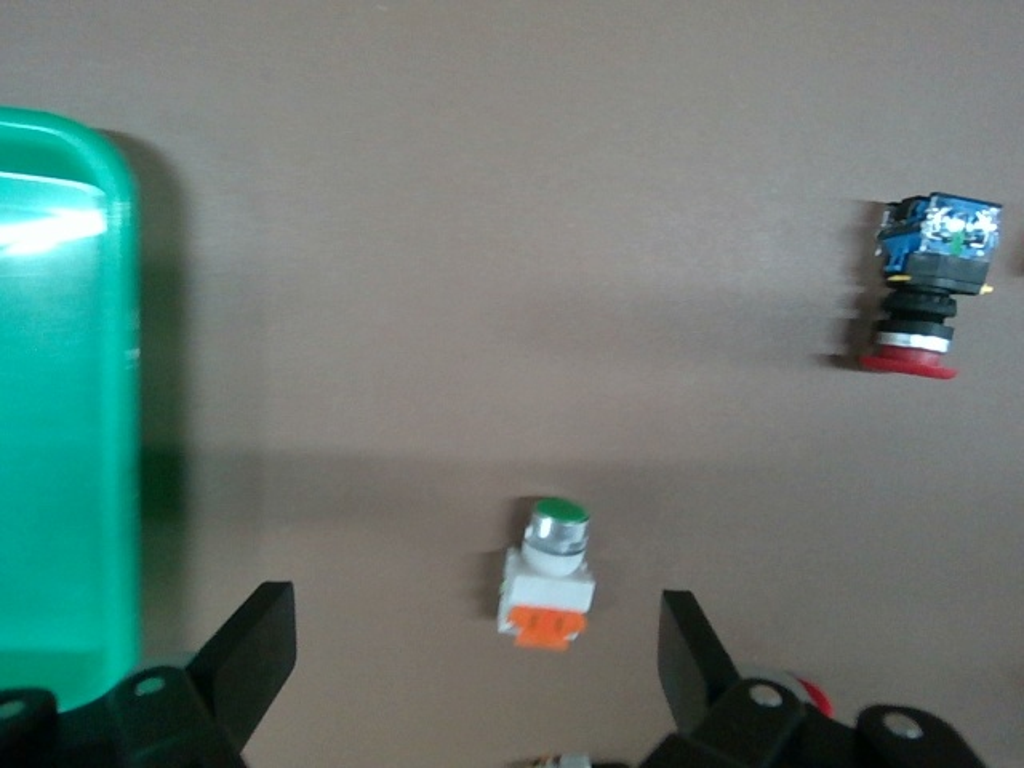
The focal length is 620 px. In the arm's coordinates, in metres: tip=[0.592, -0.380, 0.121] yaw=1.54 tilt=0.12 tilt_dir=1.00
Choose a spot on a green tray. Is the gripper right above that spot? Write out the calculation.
Green tray: at (69, 252)
Where the gripper would land: (466, 483)
Gap right in the picture ≈ -0.159 m
Gap up in the picture ≈ 0.108 m
Picture right, in the arm's axes = (cos(yaw), sin(yaw)) = (cos(1.54), sin(1.54)) = (0.031, 1.000)
Picture up, in the arm's axes = (-sin(yaw), cos(yaw)) = (-1.000, 0.031)
Move = gap right * picture right + gap up * picture up = -0.159 * (0.031, 1.000) + 0.108 * (-1.000, 0.031) = (-0.113, -0.156) m
Goal = tip + move = (0.592, -0.380) + (-0.113, -0.156) = (0.479, -0.536) m
Distance to move = sqrt((-0.113)^2 + (-0.156)^2) = 0.193 m
Lined up (within 0.02 m)? 0.193 >= 0.02, so no
